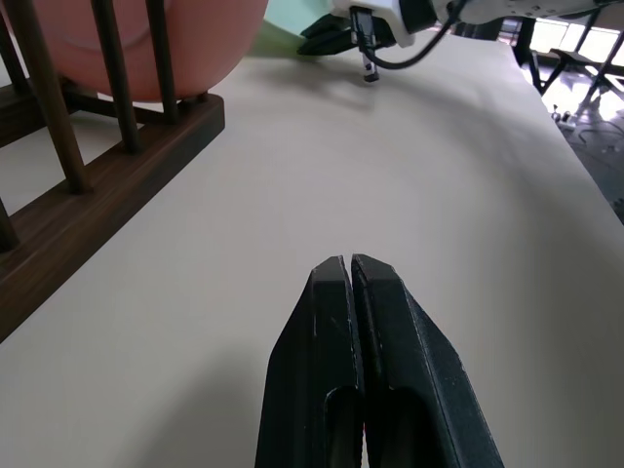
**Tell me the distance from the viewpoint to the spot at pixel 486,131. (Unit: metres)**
0.326 m

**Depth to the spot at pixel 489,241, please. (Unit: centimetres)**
21.0 cm

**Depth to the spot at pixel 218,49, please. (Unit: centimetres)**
21.3 cm

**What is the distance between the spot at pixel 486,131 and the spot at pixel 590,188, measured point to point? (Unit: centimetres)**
9.4 cm

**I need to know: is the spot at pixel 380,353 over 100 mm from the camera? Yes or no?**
no

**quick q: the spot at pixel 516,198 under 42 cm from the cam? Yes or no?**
yes

